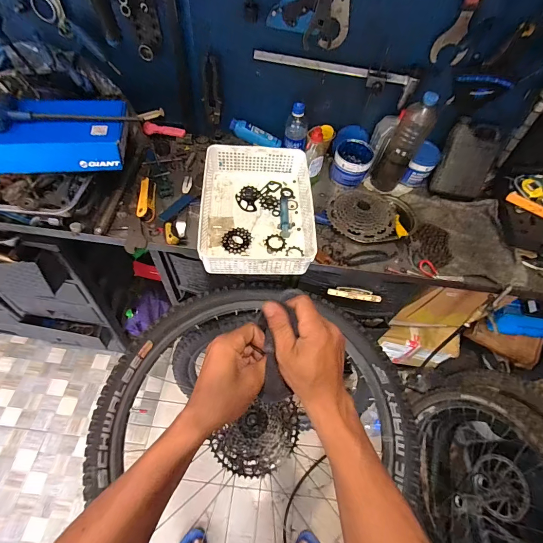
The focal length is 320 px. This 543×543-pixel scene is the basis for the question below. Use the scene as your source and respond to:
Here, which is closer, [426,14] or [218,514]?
[426,14]

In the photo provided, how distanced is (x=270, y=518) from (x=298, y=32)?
1479 mm

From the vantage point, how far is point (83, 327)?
1.33 m

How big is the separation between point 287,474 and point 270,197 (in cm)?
104.1

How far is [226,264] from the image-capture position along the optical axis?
0.68 meters

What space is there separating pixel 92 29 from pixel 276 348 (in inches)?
34.81

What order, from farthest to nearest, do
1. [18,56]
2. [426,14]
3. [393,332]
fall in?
[393,332] → [18,56] → [426,14]

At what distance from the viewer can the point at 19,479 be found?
1187mm

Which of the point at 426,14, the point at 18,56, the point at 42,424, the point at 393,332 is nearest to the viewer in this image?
the point at 426,14

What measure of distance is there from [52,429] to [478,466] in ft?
5.09

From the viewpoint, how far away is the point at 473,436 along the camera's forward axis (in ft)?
4.32

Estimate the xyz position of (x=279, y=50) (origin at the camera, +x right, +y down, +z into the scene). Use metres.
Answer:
(0.018, -0.507, 0.745)

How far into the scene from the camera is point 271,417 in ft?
2.21

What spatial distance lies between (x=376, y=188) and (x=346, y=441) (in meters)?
0.75

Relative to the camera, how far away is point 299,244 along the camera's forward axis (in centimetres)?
76.5

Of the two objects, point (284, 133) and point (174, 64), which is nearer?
point (174, 64)

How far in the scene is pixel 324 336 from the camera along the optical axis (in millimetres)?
350

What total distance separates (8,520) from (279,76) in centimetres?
169.0

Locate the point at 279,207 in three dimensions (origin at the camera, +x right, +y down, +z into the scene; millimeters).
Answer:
(20, -160, 810)

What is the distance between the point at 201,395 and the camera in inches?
13.48

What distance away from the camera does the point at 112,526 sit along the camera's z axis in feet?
1.01

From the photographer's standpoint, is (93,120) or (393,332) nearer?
(93,120)

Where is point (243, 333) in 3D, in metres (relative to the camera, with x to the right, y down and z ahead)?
(-0.033, 0.071, 0.374)
